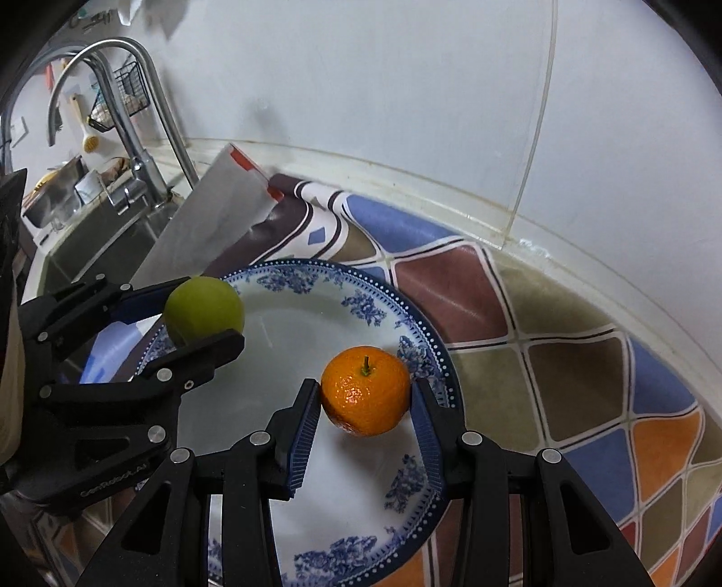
### I'm checking: the plate @ (x=316, y=280) further than 0.1 m from the camera? (yes/no)
yes

### Quick one: depth of the green apple @ (x=203, y=309) in m?
0.128

### the depth at the mandarin @ (x=366, y=395) in m?
0.101

### The spot at pixel (x=508, y=127) vs the spot at pixel (x=299, y=316): is the first one nearer the camera? (yes/no)
yes

### If you stretched a string from the green apple @ (x=203, y=309) straight to the mandarin @ (x=366, y=395), how long would it be in m?
0.094

### The spot at pixel (x=492, y=295) or the spot at pixel (x=278, y=514): which one is nearer the camera?
spot at pixel (x=278, y=514)

### If I'm looking through this camera, how far away is the spot at pixel (x=582, y=363) in m?
0.131

### When you look at this picture and think about how far things are from the camera, which would you say is nearer, the spot at pixel (x=184, y=431) or the spot at pixel (x=571, y=205)?
spot at pixel (x=571, y=205)

